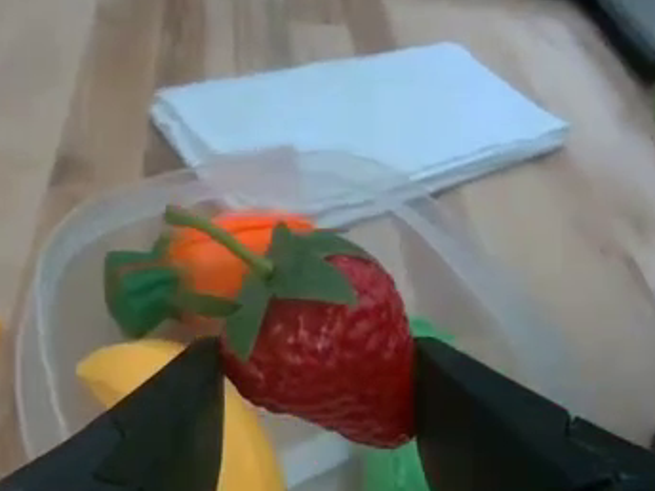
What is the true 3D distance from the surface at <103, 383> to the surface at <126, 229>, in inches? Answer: 2.4 inches or so.
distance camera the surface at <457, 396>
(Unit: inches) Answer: The surface at <457, 396> sits about 3.4 inches away.
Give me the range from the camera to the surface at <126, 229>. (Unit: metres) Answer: Approximately 0.224 metres.
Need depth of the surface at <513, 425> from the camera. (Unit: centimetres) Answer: Maybe 7.4 centimetres.
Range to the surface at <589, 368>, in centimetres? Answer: 28.7 centimetres from the camera.
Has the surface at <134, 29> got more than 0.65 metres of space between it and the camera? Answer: no
